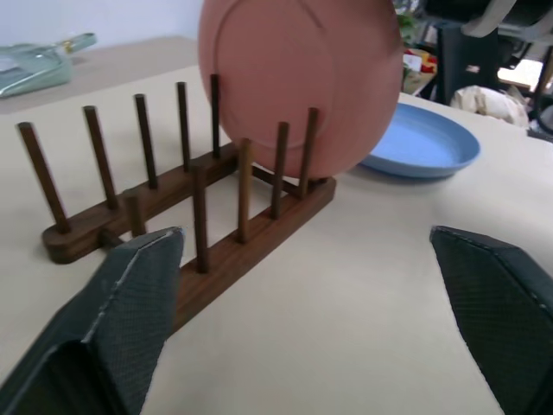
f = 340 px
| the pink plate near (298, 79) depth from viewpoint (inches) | 10 |
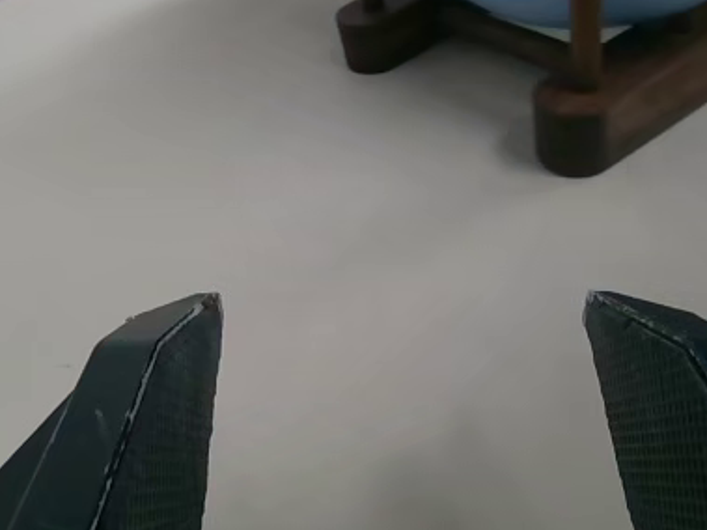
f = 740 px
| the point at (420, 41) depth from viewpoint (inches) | 10 |
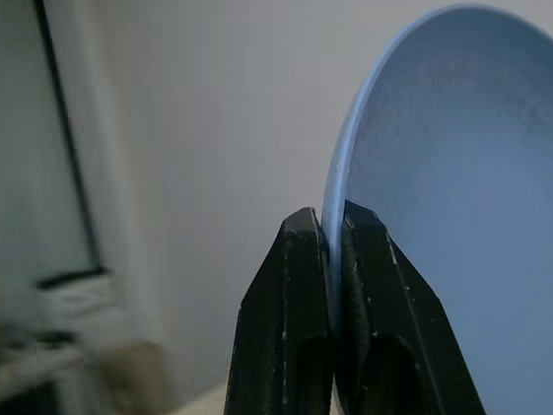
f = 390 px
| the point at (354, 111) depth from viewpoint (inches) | 4 |
